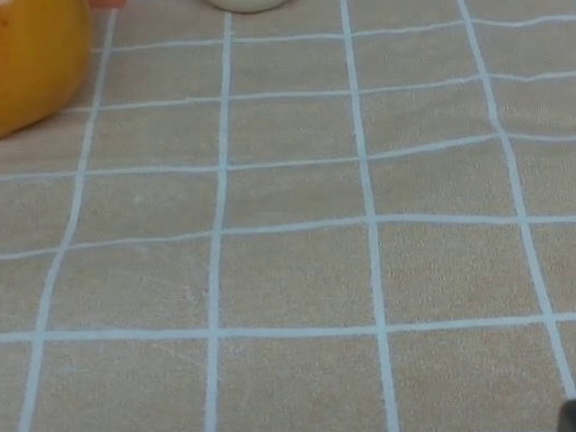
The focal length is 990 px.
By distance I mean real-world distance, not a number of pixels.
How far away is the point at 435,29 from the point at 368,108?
5.8 cm

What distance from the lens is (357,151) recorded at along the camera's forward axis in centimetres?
34.6

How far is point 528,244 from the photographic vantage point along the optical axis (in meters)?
0.307

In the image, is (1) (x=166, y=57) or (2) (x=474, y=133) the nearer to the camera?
(2) (x=474, y=133)

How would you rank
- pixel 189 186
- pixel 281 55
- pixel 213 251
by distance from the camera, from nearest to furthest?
1. pixel 213 251
2. pixel 189 186
3. pixel 281 55

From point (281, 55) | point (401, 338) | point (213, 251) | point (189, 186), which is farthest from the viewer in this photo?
point (281, 55)

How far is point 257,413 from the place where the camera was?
10.61 inches

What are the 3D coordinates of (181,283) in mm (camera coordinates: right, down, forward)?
(-32, 20, 304)

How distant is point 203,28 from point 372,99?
87 millimetres

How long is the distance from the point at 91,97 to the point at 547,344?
19.7cm

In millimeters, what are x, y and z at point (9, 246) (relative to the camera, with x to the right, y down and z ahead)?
(-90, 10, 324)

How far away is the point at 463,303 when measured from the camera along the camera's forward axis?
0.292m

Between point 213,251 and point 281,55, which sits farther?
point 281,55

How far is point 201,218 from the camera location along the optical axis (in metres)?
0.326

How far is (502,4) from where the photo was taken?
0.411 meters

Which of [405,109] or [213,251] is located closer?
[213,251]

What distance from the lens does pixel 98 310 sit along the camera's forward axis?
29.8 cm

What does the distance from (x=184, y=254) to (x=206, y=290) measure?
1.7 cm

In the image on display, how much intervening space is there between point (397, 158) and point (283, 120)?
4.8 centimetres

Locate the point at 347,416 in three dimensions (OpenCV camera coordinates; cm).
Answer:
(1.6, 5.4, 26.7)

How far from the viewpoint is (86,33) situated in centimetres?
36.0

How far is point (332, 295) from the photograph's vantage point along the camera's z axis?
0.974ft

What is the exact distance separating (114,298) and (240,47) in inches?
5.48
